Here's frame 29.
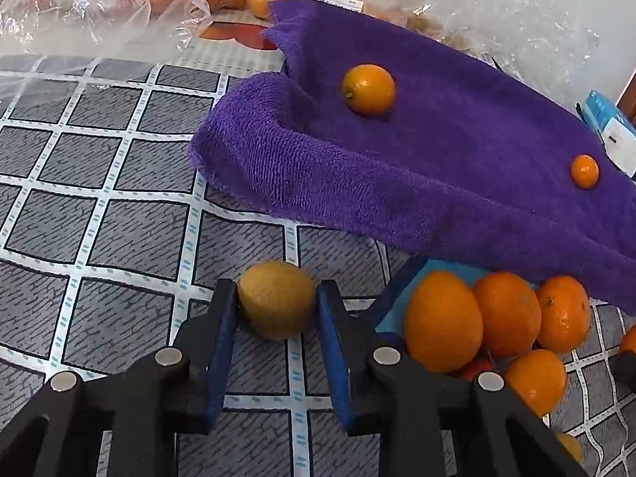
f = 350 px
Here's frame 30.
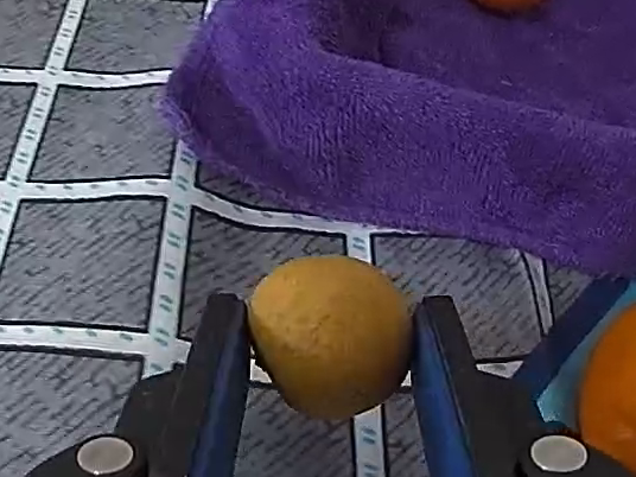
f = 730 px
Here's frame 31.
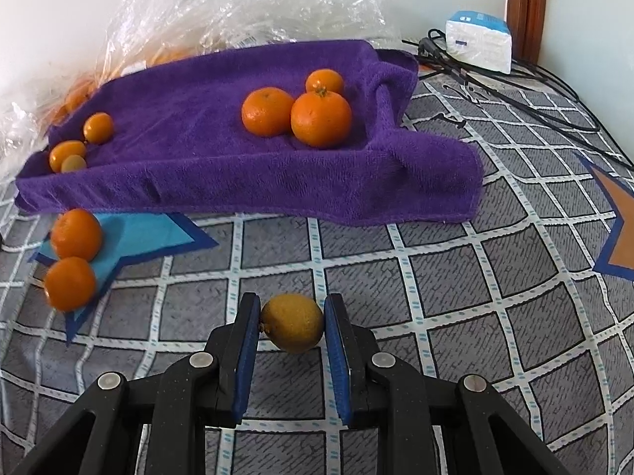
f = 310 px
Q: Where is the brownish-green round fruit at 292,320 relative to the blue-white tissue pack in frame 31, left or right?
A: Left
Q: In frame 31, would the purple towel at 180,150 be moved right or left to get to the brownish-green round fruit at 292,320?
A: Right
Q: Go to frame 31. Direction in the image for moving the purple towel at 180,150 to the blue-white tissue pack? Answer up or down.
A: Up
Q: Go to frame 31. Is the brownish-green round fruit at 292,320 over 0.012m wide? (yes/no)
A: Yes
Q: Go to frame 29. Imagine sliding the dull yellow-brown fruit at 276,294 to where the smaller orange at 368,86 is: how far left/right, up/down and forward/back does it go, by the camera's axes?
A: Right: 0.054m; up: 0.097m; forward: 0.085m
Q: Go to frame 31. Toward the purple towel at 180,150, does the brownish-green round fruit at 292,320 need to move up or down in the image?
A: Up
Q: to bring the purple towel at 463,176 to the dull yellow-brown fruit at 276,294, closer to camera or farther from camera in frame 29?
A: Closer
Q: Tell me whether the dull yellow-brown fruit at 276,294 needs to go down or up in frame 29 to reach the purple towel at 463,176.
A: Up
